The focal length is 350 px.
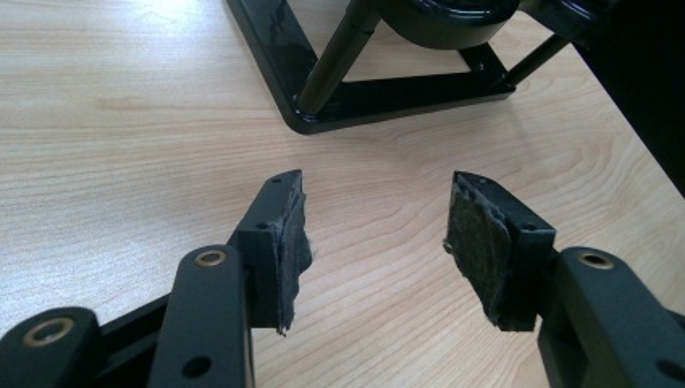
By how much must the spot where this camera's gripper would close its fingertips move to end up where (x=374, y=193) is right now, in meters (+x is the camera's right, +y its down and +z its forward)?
(0.010, -0.003, 0.112)

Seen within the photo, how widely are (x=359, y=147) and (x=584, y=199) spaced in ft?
0.85

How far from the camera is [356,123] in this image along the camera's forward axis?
0.783 ft

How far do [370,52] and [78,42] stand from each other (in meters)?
0.20

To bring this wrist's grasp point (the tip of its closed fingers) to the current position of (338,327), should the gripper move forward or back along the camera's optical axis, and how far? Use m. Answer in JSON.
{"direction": "forward", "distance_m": 0.063}

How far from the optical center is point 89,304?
133mm

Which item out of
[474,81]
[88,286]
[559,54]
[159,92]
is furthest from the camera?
[559,54]

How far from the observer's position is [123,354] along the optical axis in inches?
2.42

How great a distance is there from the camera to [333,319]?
0.18 metres

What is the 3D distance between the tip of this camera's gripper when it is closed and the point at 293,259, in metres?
0.04

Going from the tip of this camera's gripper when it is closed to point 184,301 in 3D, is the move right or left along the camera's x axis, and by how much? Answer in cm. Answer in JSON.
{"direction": "left", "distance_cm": 3.7}

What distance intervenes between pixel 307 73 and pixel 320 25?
2.83 inches

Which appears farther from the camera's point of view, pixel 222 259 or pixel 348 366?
pixel 348 366

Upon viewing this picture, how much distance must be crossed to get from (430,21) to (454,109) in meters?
0.17

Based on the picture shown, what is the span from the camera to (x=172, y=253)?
0.505 ft

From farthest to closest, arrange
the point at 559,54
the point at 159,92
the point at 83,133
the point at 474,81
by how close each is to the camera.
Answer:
the point at 559,54, the point at 474,81, the point at 159,92, the point at 83,133

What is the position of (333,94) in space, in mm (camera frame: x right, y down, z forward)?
(-6, -65, 230)

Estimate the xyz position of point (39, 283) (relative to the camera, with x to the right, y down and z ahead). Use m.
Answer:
(-0.112, 0.033, 0.129)

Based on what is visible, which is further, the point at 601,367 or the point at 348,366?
the point at 348,366

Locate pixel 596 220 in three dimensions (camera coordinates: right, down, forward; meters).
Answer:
(0.251, 0.026, 0.343)

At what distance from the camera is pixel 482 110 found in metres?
0.33

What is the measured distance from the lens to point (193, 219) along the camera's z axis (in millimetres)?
164

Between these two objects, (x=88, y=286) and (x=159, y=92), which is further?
(x=159, y=92)

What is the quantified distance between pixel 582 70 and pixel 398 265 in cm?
50.2

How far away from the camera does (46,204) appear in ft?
0.46

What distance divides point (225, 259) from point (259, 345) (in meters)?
0.10

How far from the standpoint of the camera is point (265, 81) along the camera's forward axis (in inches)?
8.70
